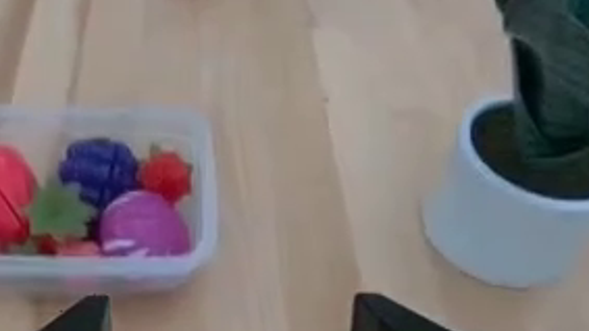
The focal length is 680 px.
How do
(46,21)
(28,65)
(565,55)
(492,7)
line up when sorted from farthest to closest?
(492,7) → (46,21) → (28,65) → (565,55)

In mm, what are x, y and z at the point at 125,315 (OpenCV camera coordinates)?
(-96, 86, 369)

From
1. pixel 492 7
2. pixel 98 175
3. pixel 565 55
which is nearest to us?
pixel 565 55

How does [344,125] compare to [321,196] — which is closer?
[321,196]

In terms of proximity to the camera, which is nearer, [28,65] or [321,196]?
[321,196]

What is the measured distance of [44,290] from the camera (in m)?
0.357

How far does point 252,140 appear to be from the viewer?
1.593ft

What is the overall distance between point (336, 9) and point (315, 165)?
19.6cm

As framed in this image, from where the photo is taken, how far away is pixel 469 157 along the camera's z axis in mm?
396

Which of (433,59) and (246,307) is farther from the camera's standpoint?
(433,59)

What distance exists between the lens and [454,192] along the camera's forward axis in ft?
1.360

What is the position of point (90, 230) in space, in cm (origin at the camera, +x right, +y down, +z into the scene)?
(-11.5, 3.6, 36.4)

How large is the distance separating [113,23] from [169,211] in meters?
0.248

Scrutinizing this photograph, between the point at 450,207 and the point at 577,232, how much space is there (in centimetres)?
6.6

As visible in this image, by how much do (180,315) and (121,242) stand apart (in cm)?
5.8

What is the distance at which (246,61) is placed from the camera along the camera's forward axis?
1.794ft

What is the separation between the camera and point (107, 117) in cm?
40.3

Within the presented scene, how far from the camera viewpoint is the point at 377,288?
1.360 ft

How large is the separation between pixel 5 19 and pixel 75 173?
0.771 feet

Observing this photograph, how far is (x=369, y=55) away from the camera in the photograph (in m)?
0.577

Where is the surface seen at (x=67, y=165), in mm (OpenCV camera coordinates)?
(-135, 0, 382)

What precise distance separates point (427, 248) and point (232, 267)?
0.412 ft

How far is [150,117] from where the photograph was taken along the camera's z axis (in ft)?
1.338
